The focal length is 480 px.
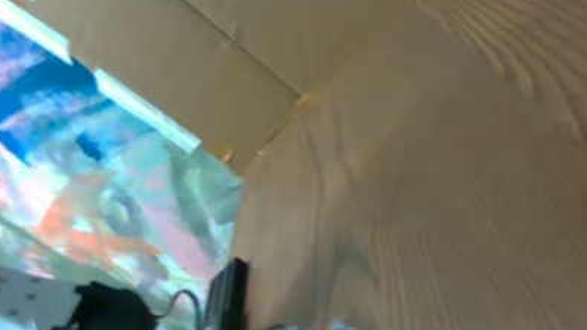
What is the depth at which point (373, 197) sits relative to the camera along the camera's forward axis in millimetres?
482

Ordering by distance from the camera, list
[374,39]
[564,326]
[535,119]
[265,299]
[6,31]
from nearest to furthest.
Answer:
1. [564,326]
2. [535,119]
3. [265,299]
4. [374,39]
5. [6,31]

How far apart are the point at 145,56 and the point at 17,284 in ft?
1.871

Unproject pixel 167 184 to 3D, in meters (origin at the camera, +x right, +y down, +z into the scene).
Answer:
(-0.267, 0.042, 1.028)

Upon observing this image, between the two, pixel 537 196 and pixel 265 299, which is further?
pixel 265 299

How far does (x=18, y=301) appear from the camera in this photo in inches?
15.93

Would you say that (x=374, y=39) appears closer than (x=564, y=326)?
No

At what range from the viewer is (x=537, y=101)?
1.199 ft

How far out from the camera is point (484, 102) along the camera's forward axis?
426 millimetres

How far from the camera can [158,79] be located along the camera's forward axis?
3.009ft

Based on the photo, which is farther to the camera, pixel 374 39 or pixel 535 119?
pixel 374 39

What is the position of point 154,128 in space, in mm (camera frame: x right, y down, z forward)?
(-276, -72, 968)

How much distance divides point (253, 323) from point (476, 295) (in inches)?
11.68

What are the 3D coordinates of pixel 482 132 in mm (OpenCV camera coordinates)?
(158, -27, 399)

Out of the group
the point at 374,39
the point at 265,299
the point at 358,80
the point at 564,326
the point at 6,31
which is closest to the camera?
the point at 564,326

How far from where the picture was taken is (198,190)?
103.2 cm

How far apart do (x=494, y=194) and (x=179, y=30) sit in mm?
688

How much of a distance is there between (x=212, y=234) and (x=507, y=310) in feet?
2.874

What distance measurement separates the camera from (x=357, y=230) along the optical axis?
0.467 meters

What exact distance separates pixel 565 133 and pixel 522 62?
0.116 metres

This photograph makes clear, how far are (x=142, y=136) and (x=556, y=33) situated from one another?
2.558 ft

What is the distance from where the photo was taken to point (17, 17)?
87.7cm

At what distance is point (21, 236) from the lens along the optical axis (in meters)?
1.094
